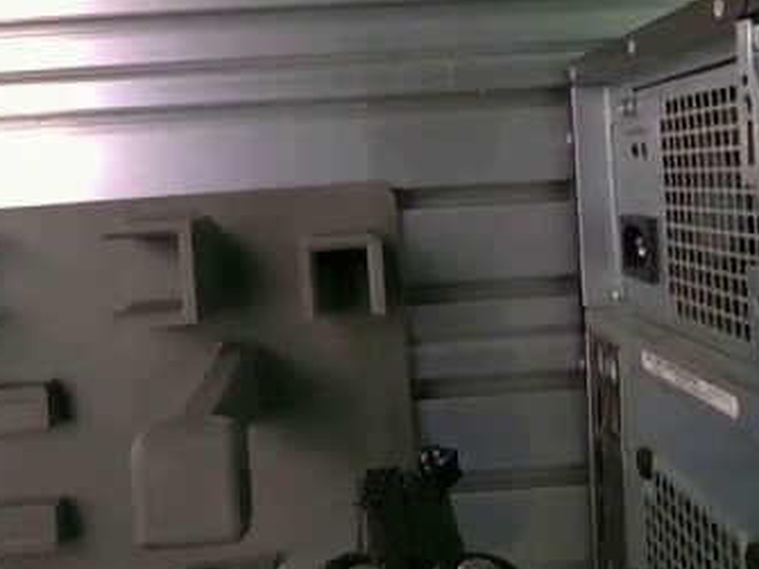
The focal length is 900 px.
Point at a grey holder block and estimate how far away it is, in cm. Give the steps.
Location: (191, 459)
Endpoints: (132, 446), (248, 446)
Size in the image = 248 - 132 = 116 px
True size ≈ 2.9 cm
Depth = focal length * true size / size in the image = 900 * 2.9 / 116 = 22.5 cm
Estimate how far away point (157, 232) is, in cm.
33.2
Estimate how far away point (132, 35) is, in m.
0.375
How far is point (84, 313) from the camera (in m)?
0.364
